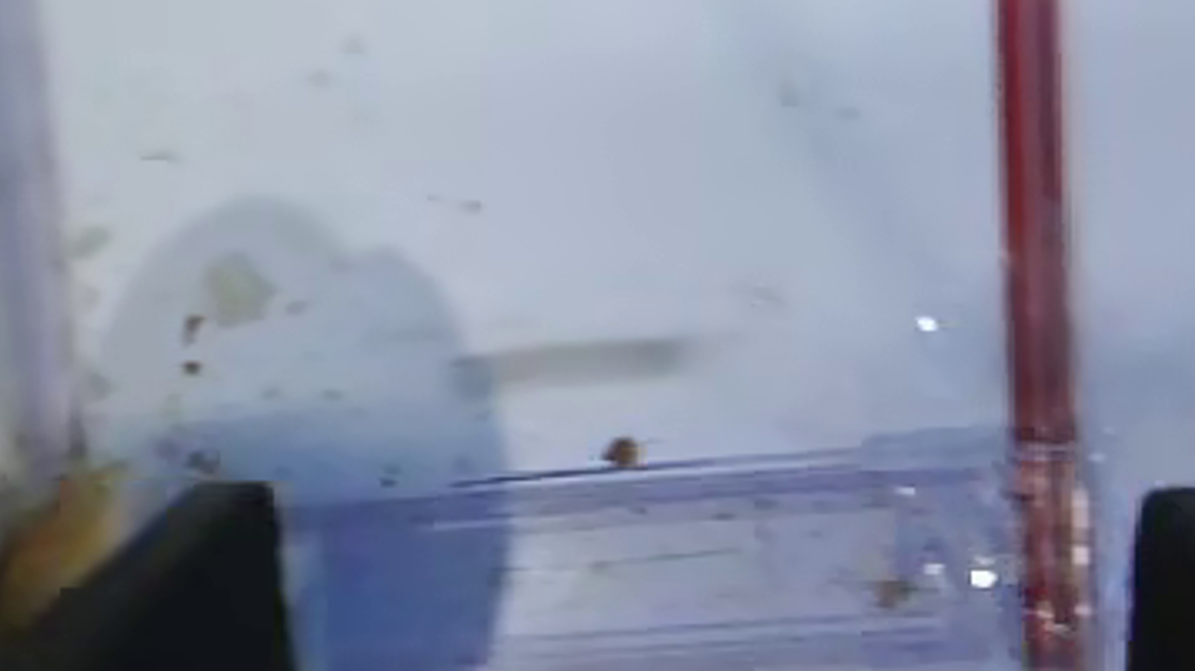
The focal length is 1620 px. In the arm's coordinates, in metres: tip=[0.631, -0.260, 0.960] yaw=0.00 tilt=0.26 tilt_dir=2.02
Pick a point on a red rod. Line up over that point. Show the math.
Red rod: pixel (1026, 81)
Where the gripper would land: (803, 234)
Offset right in the picture ≈ 0.035 m
Offset up in the picture ≈ 0.025 m
Picture right, in the arm's axes = (cos(yaw), sin(yaw)) = (cos(0.00), sin(0.00)) = (1.000, 0.000)
Picture up, in the arm's axes = (-sin(yaw), cos(yaw)) = (0.000, 1.000)
Move = offset right · picture right + offset up · picture up = 0.035 · (1.000, 0.000) + 0.025 · (0.000, 1.000) = (0.035, 0.025) m
Goal = tip + move = (0.631, -0.260) + (0.035, 0.025) = (0.666, -0.235) m
Length of the move = √(0.035² + 0.025²) = 0.043 m
Lined up to begin with (within 0.02 m)? 0.043 ≥ 0.02, so no
